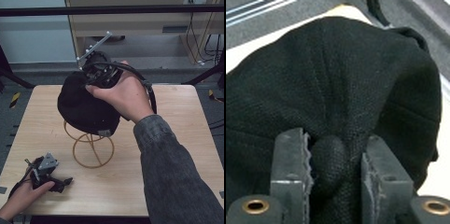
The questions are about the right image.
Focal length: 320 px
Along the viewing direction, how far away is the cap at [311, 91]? Roughly 11.2 centimeters.
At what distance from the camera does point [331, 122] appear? 10.3 centimeters from the camera.
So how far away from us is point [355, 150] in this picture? Close to 9.4 centimeters.
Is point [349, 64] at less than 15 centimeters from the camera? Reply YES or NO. YES
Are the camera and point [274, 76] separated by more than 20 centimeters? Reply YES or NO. NO
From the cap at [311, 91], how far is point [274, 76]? They're about 1.9 centimeters apart.
